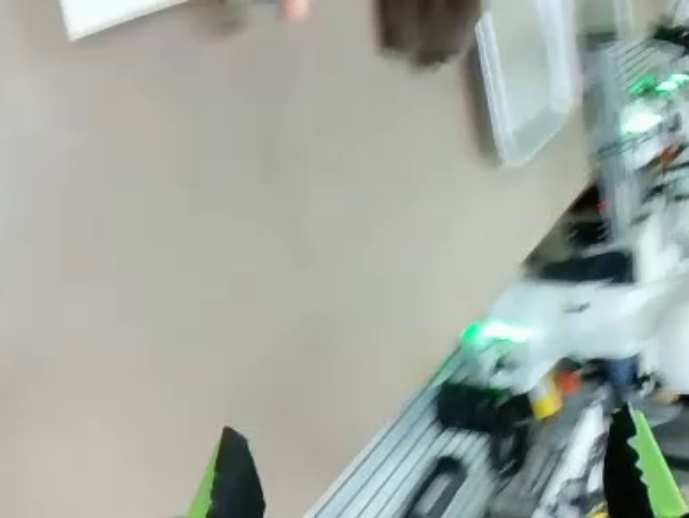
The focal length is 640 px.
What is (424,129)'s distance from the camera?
57.9 cm

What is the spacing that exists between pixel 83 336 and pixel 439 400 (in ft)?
2.221

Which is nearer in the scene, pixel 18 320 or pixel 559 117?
pixel 18 320

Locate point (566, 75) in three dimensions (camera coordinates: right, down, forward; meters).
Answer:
(0.324, -0.276, 0.880)

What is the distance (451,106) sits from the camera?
0.620m

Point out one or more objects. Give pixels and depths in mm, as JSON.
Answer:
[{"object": "table", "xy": [48, 264], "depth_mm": 293}]

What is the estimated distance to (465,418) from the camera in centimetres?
90.0

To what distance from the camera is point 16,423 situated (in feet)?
0.908

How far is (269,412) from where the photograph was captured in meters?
0.423

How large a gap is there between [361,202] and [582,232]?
201.5cm

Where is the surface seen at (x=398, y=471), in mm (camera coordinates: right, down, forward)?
(68, 280, 808)

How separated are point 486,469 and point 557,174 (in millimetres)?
517

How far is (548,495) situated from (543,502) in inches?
0.89

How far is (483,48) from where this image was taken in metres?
0.644

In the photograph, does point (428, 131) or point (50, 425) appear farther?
point (428, 131)

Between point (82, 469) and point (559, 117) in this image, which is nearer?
point (82, 469)

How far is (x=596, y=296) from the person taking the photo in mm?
939

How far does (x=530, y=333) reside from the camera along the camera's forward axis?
37.86 inches
